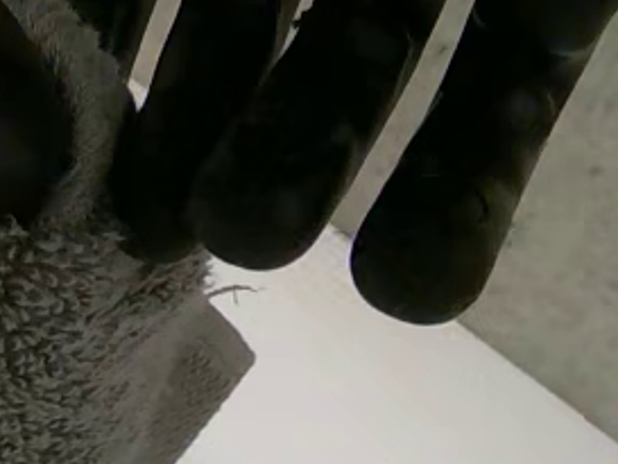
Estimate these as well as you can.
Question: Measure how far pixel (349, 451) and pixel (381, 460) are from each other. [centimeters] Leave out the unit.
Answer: 2.1

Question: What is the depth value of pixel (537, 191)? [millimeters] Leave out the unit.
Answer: 664

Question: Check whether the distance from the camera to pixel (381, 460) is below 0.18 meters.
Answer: No

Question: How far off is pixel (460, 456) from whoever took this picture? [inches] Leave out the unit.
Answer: 19.8

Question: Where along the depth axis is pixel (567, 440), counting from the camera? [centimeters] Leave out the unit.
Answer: 60.0

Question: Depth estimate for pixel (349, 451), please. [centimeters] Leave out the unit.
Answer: 43.9

